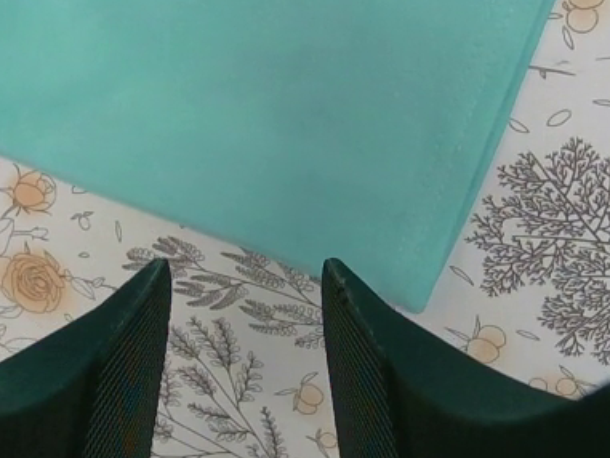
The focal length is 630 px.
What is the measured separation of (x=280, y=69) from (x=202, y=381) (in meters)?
0.127

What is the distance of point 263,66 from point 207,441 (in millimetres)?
153

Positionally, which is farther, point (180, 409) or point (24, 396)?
point (180, 409)

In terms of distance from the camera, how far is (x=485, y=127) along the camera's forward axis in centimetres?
20.5

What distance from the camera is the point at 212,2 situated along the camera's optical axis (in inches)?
8.07

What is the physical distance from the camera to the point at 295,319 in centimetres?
23.7

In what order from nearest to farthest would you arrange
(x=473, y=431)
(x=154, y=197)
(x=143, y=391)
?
(x=473, y=431)
(x=143, y=391)
(x=154, y=197)

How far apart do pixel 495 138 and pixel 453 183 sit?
19mm

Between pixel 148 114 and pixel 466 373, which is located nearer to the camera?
pixel 466 373

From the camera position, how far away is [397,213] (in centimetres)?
21.8

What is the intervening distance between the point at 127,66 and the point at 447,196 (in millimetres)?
120

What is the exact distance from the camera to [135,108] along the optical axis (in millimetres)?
221

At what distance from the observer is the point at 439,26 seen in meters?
0.197

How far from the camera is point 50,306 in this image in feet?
0.831

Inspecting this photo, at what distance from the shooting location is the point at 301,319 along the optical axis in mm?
236

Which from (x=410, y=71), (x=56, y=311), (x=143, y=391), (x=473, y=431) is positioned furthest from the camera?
(x=56, y=311)

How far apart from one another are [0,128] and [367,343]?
19.5cm

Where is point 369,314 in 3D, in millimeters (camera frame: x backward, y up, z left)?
(-108, -14, -11)

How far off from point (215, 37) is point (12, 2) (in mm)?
78

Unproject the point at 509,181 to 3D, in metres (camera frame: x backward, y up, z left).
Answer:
(-0.209, 0.016, -0.066)

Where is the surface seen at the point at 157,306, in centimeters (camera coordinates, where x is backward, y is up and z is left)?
(-12.6, -1.6, 3.0)

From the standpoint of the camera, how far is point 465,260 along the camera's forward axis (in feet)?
0.720

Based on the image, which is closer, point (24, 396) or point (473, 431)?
point (473, 431)
